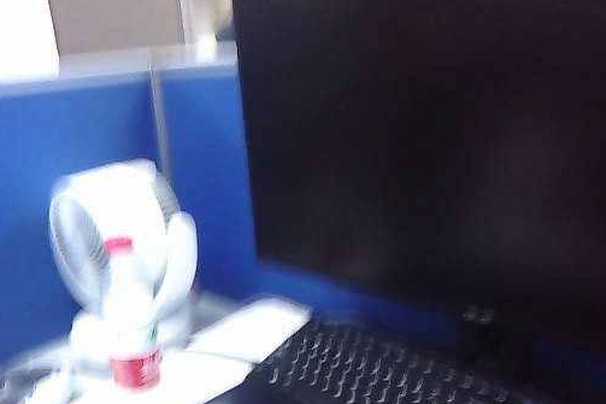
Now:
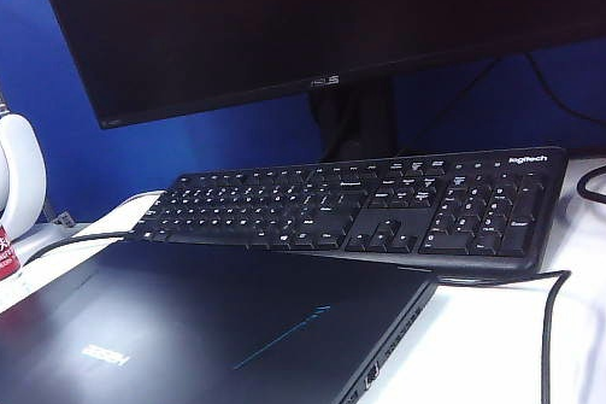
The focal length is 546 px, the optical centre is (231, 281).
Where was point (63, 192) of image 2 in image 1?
[197, 268]
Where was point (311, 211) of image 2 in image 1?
out of view
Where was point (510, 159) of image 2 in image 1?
out of view
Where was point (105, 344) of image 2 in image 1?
out of view
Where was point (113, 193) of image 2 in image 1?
[243, 288]
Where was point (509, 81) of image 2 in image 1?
out of view
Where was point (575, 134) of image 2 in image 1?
out of view
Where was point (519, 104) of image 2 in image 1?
out of view
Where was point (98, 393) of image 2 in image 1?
out of view
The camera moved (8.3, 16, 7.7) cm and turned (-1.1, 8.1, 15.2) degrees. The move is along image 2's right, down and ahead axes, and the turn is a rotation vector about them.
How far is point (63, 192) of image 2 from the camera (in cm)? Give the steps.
In image 1: (197, 268)
Lens distortion: small
Corrected for the turn = (197, 268) rotated by (1.1, -8.1, -15.2) degrees = (115, 277)
Disparity in y = 277 - 192 = 85 px
Pixels from centre = 277 - 281 = -4 px
Depth = (focal length * move down - pixels from centre * move ahead) / disparity = (546 * 16 - (-4) * 7.7) / 85 = (8736 - (-30.8)) / 85 = 8766.8 / 85 = 103.1 cm
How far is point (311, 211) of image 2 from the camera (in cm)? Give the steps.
In image 1: out of view, so can't triangulate
Depth: about 53.7 cm
